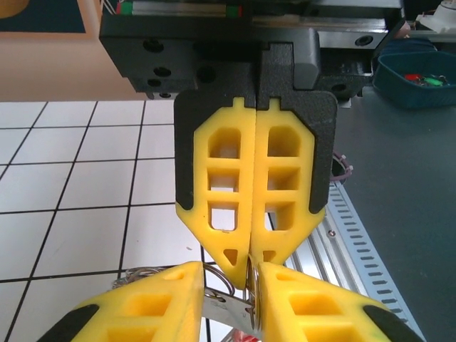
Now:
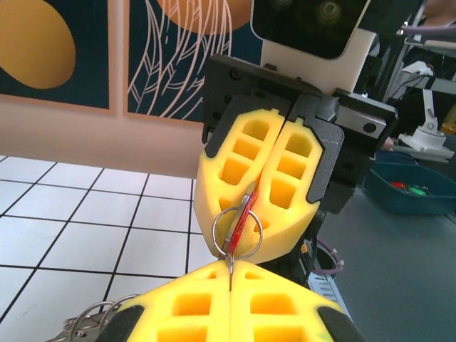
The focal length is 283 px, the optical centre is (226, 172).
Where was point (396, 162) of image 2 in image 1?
[411, 51]
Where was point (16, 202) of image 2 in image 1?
[18, 150]
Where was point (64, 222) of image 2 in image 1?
[70, 163]
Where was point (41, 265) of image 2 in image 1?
[60, 207]
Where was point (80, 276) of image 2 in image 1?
[99, 212]
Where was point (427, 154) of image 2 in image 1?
[449, 36]
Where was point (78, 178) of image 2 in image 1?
[72, 116]
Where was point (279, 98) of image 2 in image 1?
moved
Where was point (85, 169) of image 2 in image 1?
[78, 105]
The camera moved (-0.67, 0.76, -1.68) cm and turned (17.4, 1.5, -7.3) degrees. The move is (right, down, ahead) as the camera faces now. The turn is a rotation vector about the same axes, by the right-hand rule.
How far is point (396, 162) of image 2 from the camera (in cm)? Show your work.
In image 1: (411, 51)
Lens distortion: small
With the camera's turn undone = (411, 51) rotated by (-17.4, -1.5, 7.3) degrees = (397, 166)
Shift in y = 166 - 162 = 4 px, too small to triangulate
Depth: about 78.5 cm
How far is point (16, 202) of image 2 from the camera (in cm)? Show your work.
In image 1: (18, 150)
Lens distortion: small
With the camera's turn undone = (18, 150) rotated by (-17.4, -1.5, 7.3) degrees = (4, 209)
Shift in x = 4 - 16 = -12 px
Pixels from centre = 4 - 226 = -222 px
Depth = (focal length * move right - pixels from centre * move ahead) / shift = (283 * (-0.67) - (-222) * (-1.68)) / (-12) = (-189.61 - 372.96) / (-12) = -562.57 / (-12) = 46.9 cm
